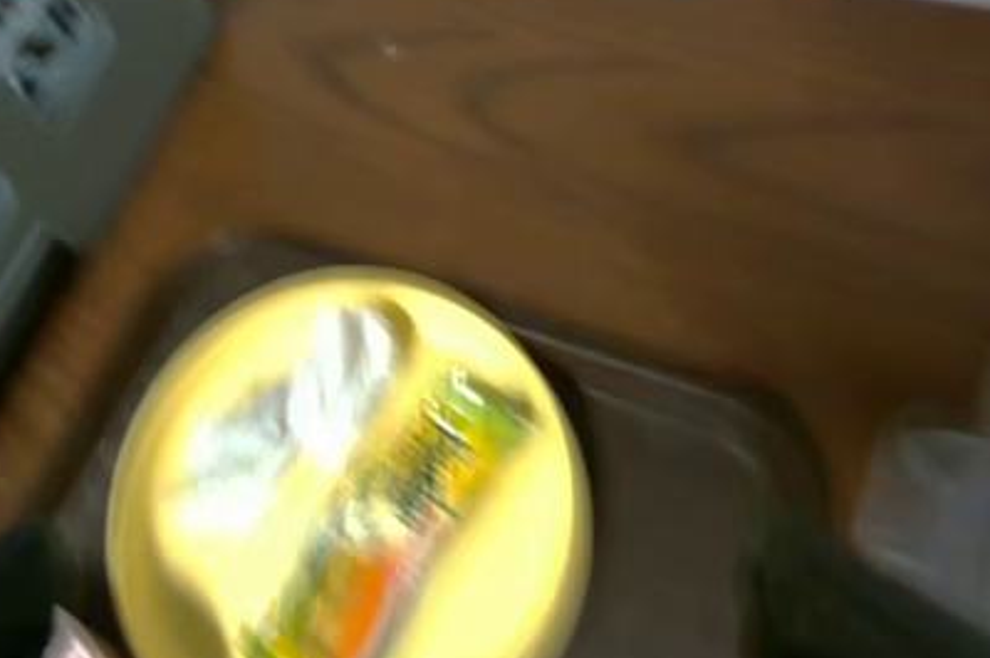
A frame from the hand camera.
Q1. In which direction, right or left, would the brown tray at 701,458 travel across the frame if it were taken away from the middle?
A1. right

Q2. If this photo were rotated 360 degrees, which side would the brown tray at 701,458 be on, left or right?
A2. right

